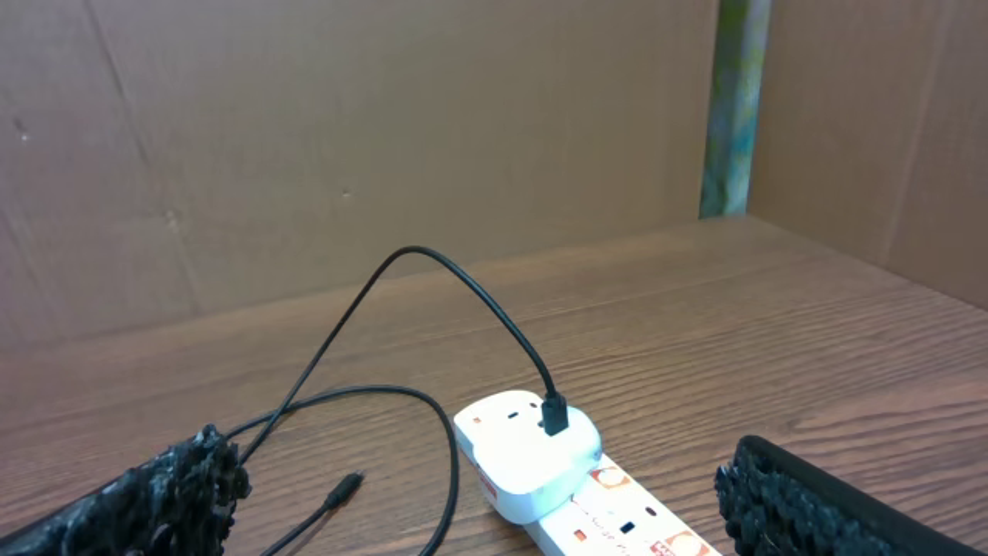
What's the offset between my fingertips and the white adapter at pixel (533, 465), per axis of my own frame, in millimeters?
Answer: right 22, down 129 and forward 127
